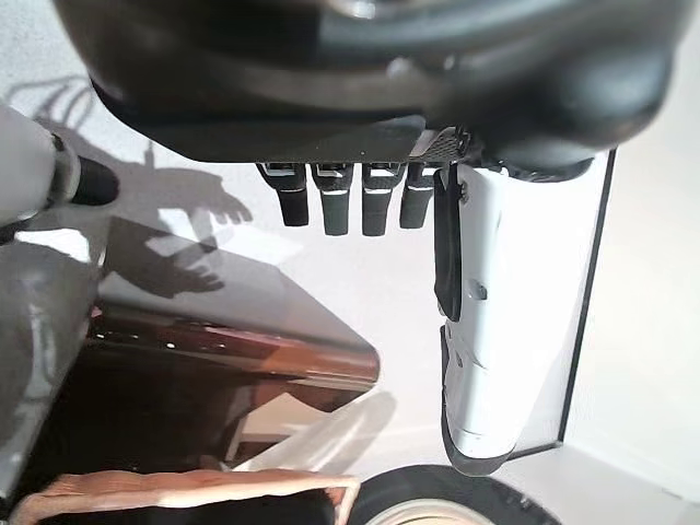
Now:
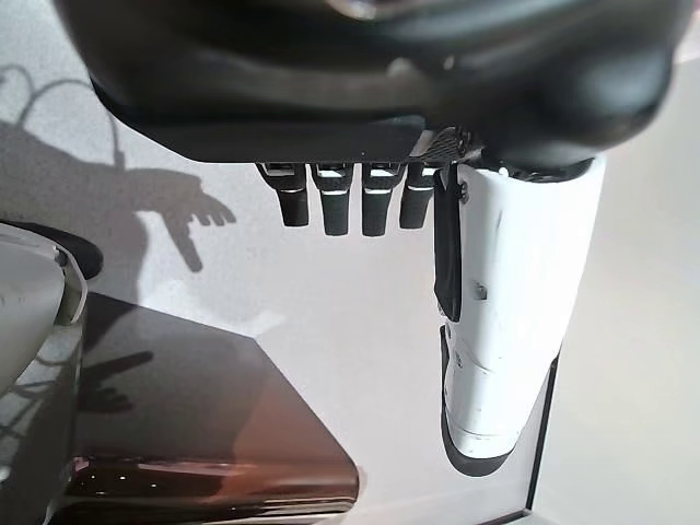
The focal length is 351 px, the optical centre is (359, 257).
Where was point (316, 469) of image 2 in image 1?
[336, 349]
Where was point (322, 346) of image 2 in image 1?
[343, 275]
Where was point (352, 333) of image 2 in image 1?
[373, 263]
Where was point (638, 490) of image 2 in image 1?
[674, 416]
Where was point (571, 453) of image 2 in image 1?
[604, 385]
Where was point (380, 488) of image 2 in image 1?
[410, 413]
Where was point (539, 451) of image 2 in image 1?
[571, 385]
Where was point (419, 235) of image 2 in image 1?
hidden
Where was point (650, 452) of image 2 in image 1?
[688, 378]
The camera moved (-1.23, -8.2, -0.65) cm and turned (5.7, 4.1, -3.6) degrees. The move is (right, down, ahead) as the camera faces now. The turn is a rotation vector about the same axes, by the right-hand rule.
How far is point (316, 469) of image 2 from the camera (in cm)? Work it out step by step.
Same point in image 1: (336, 349)
Lens distortion: small
Without the rotation = (336, 349) rotated by (-5.7, -4.1, 3.6) degrees = (302, 386)
Shift in y = 386 − 469 = -83 px
Pixels from centre = 386 − 257 = 129 px
Depth = (focal length × move down − pixels from centre × move ahead) / shift = (351 × (-8.2) − 129 × (-0.65)) / (-83) = (-2878.2 − (-83.85)) / (-83) = -2794.35 / (-83) = 33.7 cm
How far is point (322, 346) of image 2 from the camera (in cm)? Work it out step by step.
Same point in image 1: (343, 275)
Lens distortion: small
Without the rotation = (343, 275) rotated by (-5.7, -4.1, 3.6) degrees = (315, 309)
Shift in y = 309 − 346 = -37 px
Pixels from centre = 309 − 257 = 52 px
Depth = (focal length × move down − pixels from centre × move ahead) / shift = (351 × (-8.2) − 52 × (-0.65)) / (-37) = (-2878.2 − (-33.8)) / (-37) = -2844.4 / (-37) = 76.9 cm
